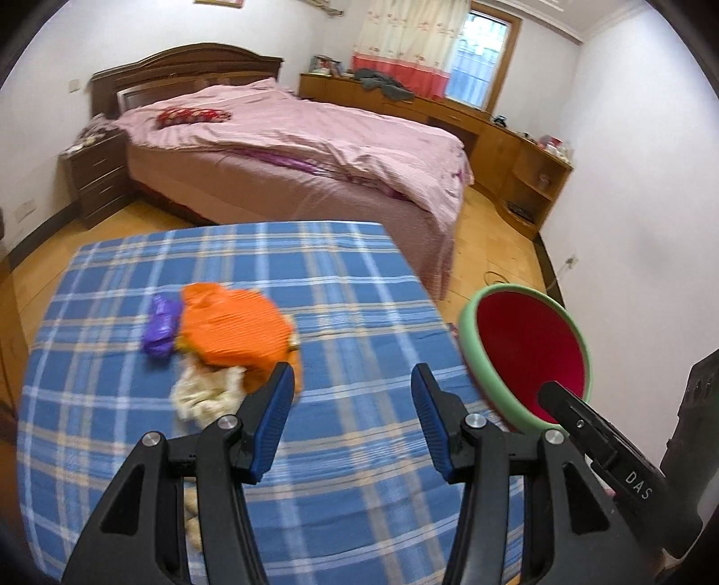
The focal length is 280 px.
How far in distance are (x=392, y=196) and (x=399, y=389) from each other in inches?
27.33

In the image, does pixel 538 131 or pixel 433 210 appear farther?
pixel 538 131

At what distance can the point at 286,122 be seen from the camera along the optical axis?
123.7cm

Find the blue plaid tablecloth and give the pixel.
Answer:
(351, 288)

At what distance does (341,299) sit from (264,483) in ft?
0.730

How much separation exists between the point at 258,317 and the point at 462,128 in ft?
10.141

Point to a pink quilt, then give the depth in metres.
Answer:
(315, 149), 0.860 metres

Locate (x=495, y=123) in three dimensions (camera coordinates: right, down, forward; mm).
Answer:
(1549, -1924, 2341)

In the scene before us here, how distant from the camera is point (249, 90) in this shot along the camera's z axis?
176.8 cm

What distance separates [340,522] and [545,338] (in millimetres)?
425

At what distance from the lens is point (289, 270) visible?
13.85 inches

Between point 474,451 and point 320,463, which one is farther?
point 320,463

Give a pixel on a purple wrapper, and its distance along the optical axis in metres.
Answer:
(161, 326), 0.225 metres

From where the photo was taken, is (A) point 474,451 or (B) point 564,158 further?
(B) point 564,158

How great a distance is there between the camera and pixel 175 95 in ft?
4.333

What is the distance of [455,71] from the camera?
2.365m

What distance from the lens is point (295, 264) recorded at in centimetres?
36.2

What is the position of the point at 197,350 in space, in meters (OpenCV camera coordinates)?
(-0.125, 0.042, 0.190)

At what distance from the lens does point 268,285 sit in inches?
12.82

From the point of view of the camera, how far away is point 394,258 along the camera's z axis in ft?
1.374

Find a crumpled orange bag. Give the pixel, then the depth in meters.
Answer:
[234,326], 0.216 meters

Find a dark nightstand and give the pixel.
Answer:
[97,178]

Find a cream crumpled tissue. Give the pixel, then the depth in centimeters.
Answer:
(205, 394), 18.1 centimeters
